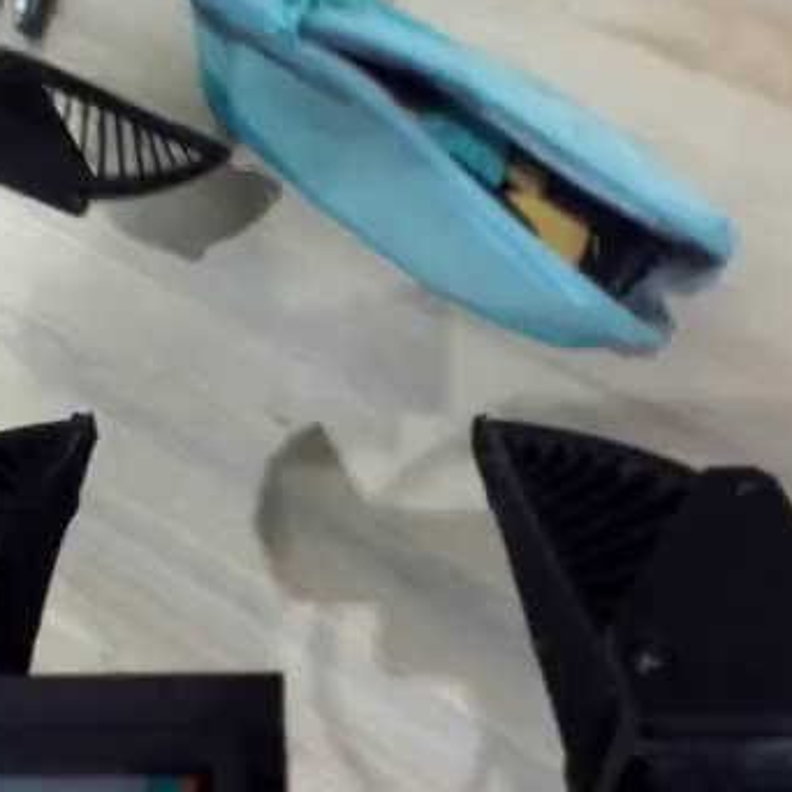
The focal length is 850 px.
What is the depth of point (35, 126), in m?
0.293
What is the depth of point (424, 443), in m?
0.373
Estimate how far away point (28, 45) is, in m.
0.425
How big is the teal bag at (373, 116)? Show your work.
Physical size ~ 21.7 cm
Edge pixels: (194, 5), (664, 296)
Size in the image = sqrt((664 - 194)**2 + (296 - 5)**2) = 553 px
